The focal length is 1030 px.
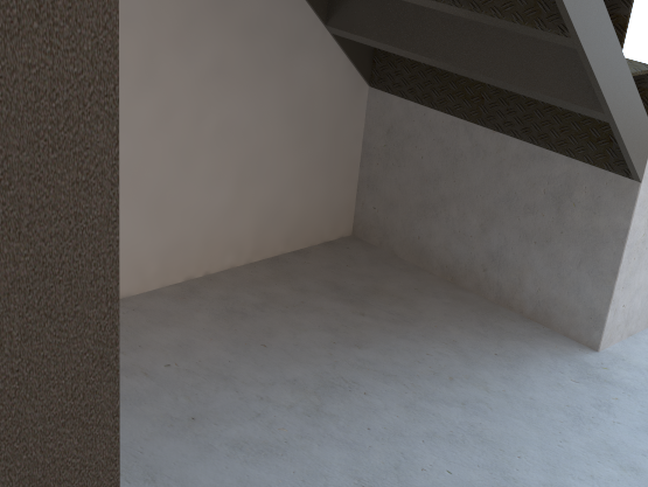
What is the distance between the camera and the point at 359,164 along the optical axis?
3.94 metres

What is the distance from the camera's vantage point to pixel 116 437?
1704mm

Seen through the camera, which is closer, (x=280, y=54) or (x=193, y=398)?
(x=193, y=398)

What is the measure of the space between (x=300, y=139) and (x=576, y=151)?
0.98 m

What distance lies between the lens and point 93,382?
163 cm

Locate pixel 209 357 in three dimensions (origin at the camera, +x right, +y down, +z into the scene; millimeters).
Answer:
(-338, 338, 3043)

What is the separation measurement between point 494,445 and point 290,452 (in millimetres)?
564

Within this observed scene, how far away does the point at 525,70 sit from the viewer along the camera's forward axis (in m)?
3.02

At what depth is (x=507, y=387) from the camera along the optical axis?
120 inches

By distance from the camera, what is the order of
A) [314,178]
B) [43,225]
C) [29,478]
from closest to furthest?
[43,225]
[29,478]
[314,178]

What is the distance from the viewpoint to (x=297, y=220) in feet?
12.5

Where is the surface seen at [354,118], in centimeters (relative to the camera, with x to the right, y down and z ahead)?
(11, -45, 384)

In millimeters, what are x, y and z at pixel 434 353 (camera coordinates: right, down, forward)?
(347, 343, 3205)

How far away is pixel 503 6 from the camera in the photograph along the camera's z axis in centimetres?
272

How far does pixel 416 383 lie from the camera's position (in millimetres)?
3017

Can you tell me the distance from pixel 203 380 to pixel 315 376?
0.33 meters

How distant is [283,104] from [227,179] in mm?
321

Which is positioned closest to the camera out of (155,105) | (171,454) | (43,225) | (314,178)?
(43,225)

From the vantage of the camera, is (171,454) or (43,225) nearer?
(43,225)

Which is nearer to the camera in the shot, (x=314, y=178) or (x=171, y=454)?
(x=171, y=454)

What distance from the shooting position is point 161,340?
123 inches

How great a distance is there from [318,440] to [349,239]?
56.1 inches

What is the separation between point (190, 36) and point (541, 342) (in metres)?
1.46
